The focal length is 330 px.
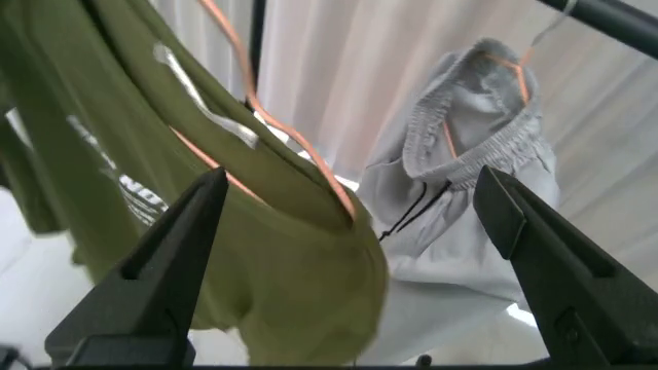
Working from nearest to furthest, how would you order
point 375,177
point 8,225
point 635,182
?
1. point 375,177
2. point 635,182
3. point 8,225

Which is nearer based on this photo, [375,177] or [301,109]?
[375,177]

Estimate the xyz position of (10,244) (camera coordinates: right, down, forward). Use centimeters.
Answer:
(-102.5, 18.8, 104.9)

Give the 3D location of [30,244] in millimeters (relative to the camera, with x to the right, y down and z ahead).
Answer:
(-976, 191, 1064)

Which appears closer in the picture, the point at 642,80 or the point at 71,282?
the point at 642,80

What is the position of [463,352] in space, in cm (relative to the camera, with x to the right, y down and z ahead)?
(50.3, 61.8, 121.7)

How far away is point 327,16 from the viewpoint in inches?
41.29

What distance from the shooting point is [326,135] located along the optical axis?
1392 millimetres

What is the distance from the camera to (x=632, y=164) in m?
0.79

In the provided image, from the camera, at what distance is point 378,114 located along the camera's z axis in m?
1.17

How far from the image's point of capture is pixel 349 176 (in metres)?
1.45

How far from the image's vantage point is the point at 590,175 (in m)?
0.86

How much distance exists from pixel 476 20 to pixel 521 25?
0.10 m

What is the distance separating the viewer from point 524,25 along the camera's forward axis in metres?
0.74

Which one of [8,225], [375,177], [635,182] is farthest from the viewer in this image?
[8,225]

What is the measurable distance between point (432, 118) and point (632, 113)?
0.62 m

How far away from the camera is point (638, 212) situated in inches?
33.22

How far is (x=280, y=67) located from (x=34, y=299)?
3.675ft

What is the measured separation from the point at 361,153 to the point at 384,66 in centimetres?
38.1

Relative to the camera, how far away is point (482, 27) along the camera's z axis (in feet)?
2.64

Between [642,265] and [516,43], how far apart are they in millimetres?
722

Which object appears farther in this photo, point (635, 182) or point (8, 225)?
point (8, 225)

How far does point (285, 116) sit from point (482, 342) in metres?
1.20
